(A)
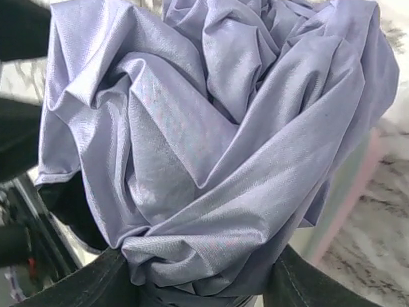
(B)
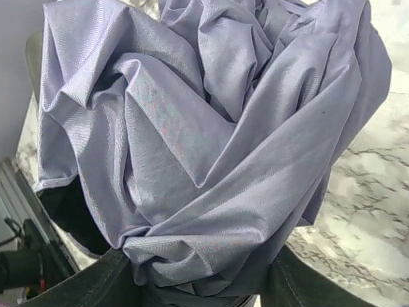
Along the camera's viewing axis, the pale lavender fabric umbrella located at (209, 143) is 10.0 cm out.
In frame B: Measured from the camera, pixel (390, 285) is 26.4 cm away.
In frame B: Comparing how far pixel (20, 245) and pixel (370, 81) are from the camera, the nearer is pixel (370, 81).
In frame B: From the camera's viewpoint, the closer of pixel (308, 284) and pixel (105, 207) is pixel (308, 284).
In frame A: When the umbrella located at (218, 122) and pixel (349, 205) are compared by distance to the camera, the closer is the umbrella located at (218, 122).
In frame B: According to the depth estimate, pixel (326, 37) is 10.3 cm from the camera.
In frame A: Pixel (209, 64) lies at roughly 10.6 cm from the camera.
